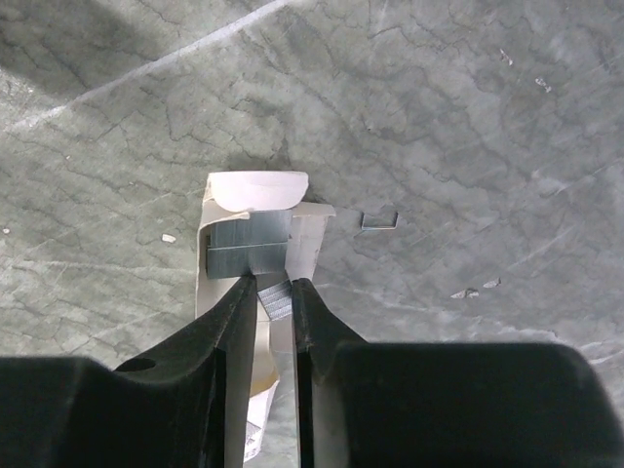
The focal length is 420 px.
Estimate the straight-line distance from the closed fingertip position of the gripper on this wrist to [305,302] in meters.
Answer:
0.037

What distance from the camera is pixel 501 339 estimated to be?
199 millimetres

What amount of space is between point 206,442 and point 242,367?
3.7 cm

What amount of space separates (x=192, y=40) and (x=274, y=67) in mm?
23

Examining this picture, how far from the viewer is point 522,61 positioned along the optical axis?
13.0 centimetres

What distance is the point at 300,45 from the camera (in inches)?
4.50

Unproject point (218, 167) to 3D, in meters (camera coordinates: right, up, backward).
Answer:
(-0.029, 0.020, -0.128)

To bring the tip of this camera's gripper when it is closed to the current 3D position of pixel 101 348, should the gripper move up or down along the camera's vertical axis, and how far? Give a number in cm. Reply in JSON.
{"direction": "down", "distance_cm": 2.5}

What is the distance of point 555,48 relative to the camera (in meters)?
0.130

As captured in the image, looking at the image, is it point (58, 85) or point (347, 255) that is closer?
point (58, 85)

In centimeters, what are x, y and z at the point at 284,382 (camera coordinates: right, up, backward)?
(-1.2, -6.6, -18.6)

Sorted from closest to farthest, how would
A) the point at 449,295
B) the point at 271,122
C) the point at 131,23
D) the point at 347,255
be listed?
the point at 131,23 < the point at 271,122 < the point at 347,255 < the point at 449,295

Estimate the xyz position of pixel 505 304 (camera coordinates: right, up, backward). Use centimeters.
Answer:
(8.4, -3.1, -18.7)

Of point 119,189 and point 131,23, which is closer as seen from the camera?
point 131,23

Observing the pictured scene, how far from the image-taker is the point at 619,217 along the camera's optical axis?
173mm

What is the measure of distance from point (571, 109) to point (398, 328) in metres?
0.102

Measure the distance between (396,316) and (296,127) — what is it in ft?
0.303

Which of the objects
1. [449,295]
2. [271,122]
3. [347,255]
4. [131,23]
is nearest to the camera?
[131,23]

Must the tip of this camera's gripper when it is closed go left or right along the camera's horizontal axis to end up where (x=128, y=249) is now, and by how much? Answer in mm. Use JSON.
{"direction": "left", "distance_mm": 47}

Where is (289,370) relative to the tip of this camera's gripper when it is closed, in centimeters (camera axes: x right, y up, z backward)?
(0.3, -4.1, -3.2)

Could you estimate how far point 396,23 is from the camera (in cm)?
11.7

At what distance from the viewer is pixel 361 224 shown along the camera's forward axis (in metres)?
0.150

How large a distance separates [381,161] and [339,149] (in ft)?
0.050

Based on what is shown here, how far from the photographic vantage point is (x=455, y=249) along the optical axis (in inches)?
6.47

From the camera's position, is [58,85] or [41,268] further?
[41,268]

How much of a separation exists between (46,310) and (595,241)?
0.697 feet

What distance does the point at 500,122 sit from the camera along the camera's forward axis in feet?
0.457
